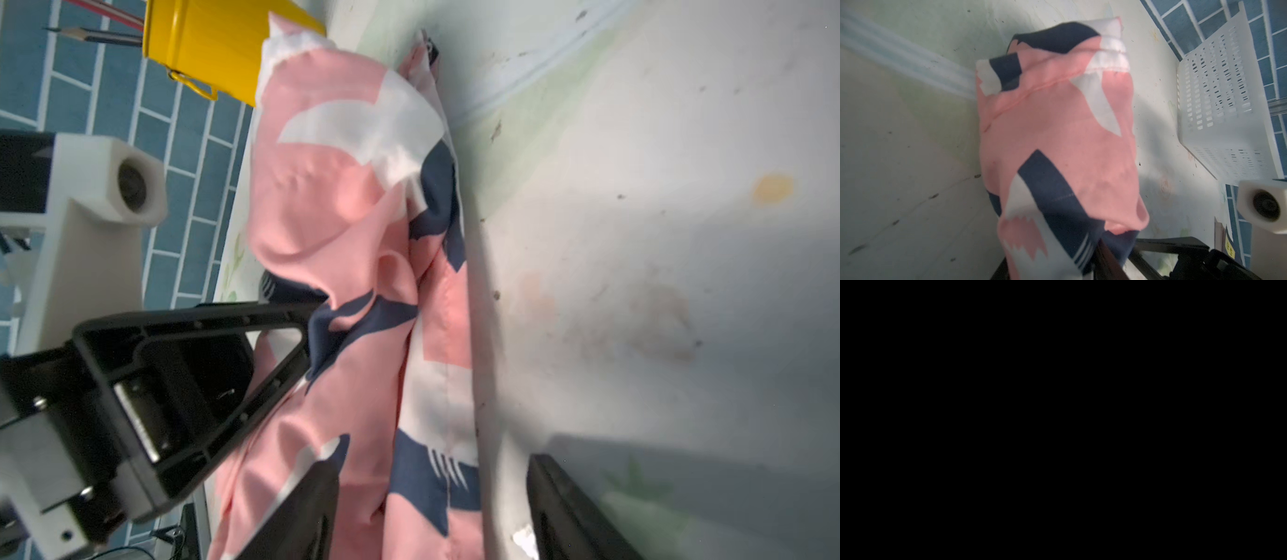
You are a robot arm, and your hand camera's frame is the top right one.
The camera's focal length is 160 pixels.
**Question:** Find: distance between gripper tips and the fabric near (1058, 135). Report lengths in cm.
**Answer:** 6.5 centimetres

